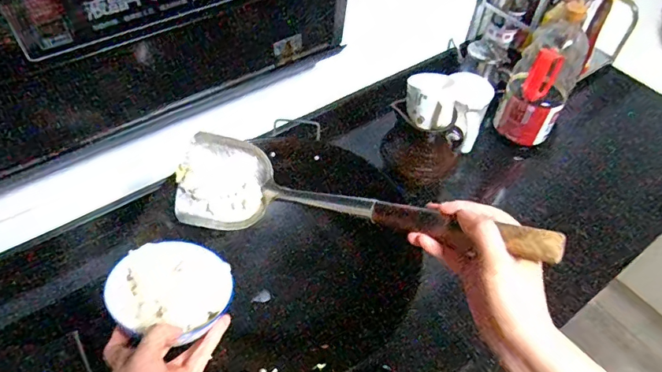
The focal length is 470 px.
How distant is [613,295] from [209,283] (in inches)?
59.38

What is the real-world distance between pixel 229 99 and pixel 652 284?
4.487 feet

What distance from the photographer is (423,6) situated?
1169 millimetres

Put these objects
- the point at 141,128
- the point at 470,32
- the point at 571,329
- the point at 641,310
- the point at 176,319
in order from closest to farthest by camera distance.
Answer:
the point at 176,319
the point at 141,128
the point at 470,32
the point at 641,310
the point at 571,329

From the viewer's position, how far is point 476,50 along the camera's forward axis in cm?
101.6

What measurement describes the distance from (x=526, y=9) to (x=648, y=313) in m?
1.087

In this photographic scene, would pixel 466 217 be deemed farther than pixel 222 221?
No

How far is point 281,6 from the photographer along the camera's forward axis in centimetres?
67.6

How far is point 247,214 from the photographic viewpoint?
529 mm

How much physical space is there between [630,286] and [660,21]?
31.10 inches

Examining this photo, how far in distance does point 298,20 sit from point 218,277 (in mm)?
396

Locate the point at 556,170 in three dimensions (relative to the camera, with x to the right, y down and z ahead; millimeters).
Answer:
(524, -36, 1096)

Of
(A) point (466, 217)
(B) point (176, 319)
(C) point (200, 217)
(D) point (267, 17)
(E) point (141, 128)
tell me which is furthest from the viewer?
(E) point (141, 128)

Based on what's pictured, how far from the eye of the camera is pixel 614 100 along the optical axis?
116.2cm

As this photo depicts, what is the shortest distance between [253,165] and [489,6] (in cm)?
77.3

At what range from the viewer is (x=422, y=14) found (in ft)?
3.872

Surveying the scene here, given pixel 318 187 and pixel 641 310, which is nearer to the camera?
pixel 318 187

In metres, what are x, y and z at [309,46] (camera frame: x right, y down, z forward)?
(-0.034, -0.215, 0.727)

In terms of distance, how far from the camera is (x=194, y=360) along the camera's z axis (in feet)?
1.441

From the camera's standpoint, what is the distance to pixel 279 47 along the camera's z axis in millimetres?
712

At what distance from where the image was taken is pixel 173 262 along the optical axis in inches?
19.61

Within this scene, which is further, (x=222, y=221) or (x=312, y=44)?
(x=312, y=44)

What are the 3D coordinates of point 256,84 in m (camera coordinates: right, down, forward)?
(-0.123, -0.167, 0.777)
